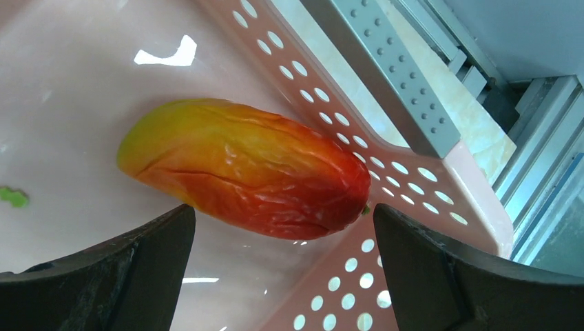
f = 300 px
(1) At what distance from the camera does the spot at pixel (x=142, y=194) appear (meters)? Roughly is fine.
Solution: Approximately 0.15 meters.
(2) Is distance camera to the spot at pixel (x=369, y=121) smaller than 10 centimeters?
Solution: No.
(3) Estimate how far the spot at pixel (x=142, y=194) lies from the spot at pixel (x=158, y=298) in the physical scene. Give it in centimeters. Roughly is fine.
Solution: Approximately 6 centimeters.
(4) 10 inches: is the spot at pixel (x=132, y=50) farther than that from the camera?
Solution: No.
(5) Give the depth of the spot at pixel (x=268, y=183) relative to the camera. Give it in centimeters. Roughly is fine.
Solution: Approximately 12 centimeters.
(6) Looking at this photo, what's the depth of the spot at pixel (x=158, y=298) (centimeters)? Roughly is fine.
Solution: Approximately 10 centimeters.
